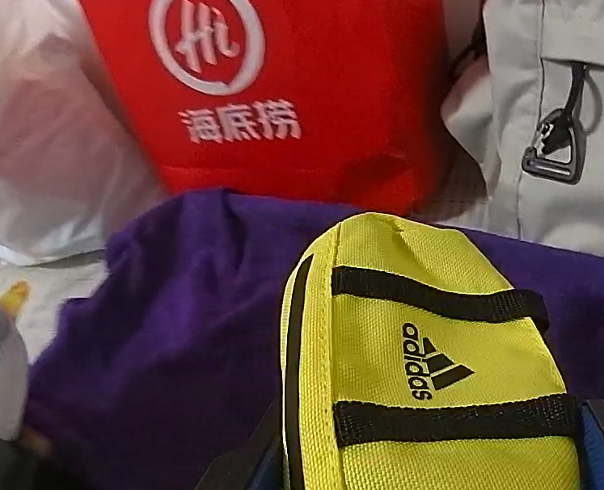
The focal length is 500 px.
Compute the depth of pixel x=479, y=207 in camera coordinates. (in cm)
33.5 cm

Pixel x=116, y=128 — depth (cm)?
40.9 cm

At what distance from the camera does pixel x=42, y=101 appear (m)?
0.358 m

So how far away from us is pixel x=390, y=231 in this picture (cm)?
14.9 cm

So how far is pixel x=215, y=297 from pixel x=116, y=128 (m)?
0.189 m

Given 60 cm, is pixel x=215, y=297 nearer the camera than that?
yes

